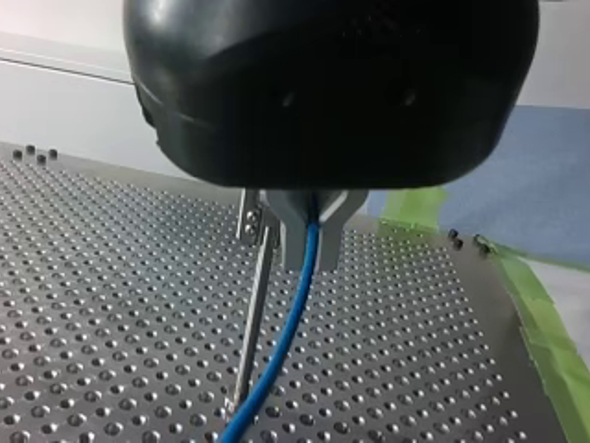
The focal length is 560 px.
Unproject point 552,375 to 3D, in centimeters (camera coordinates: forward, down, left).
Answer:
(42.0, 11.3, -18.8)

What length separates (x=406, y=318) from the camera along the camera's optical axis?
0.46m

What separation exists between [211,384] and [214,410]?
0.072ft

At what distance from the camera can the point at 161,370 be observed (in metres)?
0.34

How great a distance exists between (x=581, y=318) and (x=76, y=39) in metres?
1.28

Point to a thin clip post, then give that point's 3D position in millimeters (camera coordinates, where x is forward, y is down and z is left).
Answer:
(253,305), at (296, 45, 22)

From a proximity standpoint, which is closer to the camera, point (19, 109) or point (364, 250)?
point (364, 250)

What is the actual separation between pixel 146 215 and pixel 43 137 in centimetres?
74.5

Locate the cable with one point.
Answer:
(288,323)

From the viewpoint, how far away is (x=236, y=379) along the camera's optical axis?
1.025 ft

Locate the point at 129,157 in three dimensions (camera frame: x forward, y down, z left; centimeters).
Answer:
(117.6, -13.5, 34.9)

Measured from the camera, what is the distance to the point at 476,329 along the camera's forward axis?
0.47 meters

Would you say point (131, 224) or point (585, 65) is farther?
point (585, 65)

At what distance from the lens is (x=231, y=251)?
517mm

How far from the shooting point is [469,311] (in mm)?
498

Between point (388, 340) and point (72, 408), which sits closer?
point (72, 408)

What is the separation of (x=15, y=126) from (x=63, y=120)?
112 mm

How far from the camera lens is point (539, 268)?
643mm

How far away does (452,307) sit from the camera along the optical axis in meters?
0.49
